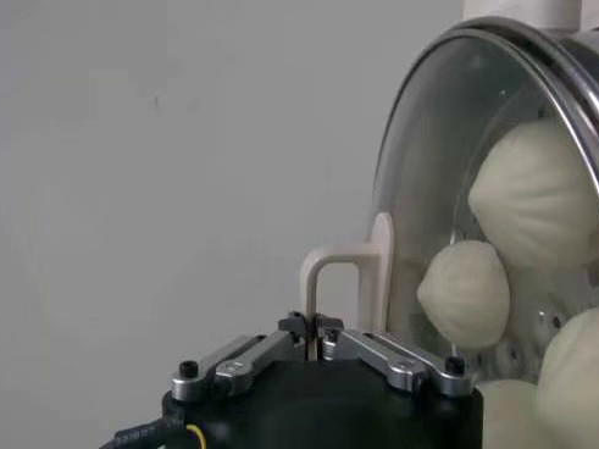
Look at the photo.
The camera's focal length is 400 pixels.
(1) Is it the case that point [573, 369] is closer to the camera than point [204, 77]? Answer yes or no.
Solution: Yes.
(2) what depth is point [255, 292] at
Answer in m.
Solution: 0.534m.
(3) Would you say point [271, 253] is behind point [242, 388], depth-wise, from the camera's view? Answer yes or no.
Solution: Yes.
